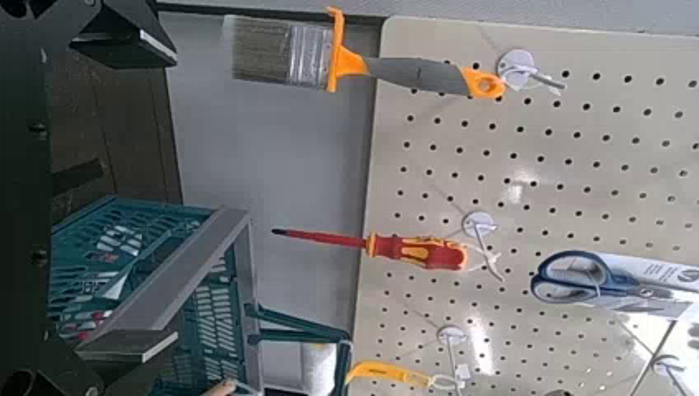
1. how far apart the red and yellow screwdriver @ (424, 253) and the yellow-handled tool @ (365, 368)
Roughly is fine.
about 183 millimetres
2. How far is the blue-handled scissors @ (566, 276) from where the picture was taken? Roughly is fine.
about 338 millimetres
